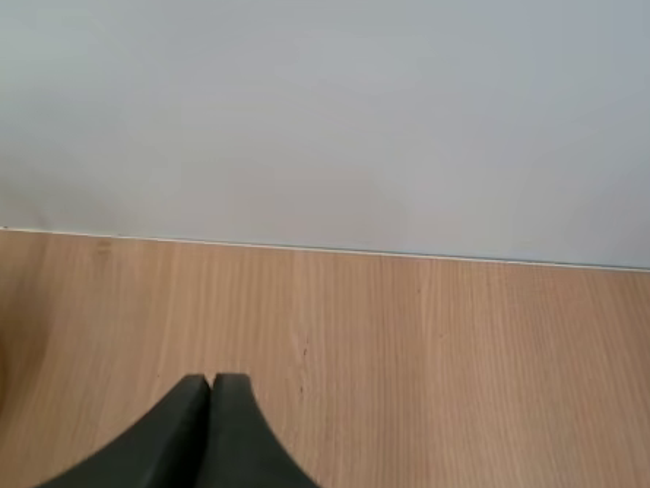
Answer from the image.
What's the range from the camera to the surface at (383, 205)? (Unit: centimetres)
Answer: 34.6 centimetres
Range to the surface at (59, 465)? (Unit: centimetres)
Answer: 30.0 centimetres
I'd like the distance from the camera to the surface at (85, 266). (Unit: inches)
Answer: 14.5 inches
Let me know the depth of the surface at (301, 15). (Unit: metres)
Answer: 0.233 metres
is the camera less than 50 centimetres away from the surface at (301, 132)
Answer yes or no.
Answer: yes
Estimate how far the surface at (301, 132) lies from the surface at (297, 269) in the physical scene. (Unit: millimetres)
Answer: 112 millimetres
